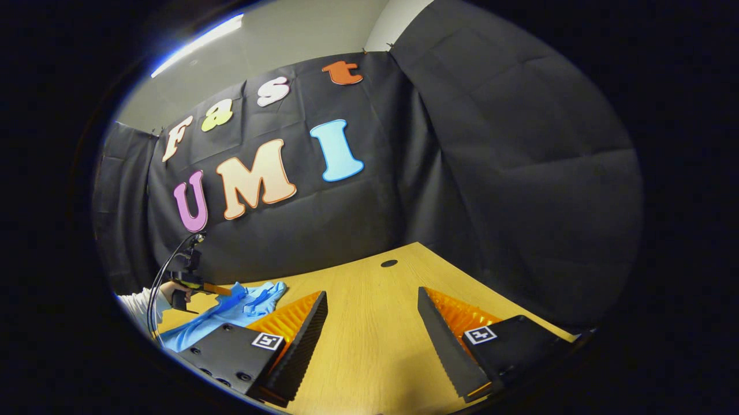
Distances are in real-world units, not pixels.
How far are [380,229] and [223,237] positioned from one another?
2.370 feet

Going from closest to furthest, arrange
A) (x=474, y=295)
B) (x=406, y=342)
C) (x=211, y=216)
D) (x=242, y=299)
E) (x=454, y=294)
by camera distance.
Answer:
(x=406, y=342)
(x=474, y=295)
(x=454, y=294)
(x=242, y=299)
(x=211, y=216)

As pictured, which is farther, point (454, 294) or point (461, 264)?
point (461, 264)

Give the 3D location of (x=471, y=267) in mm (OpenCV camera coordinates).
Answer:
(472, 285, 713)

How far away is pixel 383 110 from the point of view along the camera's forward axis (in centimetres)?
73.2

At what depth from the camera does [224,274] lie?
0.669m

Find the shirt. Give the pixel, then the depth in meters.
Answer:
[231,311], 0.367 meters

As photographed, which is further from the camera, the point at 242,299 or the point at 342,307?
the point at 242,299

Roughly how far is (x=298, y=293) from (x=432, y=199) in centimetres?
64.7

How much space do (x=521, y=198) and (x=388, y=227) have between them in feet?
1.696

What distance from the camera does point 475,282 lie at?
295 millimetres

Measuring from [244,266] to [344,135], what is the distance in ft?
2.670

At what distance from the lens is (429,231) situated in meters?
0.742

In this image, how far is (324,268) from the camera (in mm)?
727

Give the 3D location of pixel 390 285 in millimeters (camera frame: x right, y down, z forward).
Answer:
(54, 202, 417)

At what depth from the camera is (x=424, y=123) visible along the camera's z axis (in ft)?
2.390

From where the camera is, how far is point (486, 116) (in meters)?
0.446

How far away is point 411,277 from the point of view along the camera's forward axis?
16.74 inches
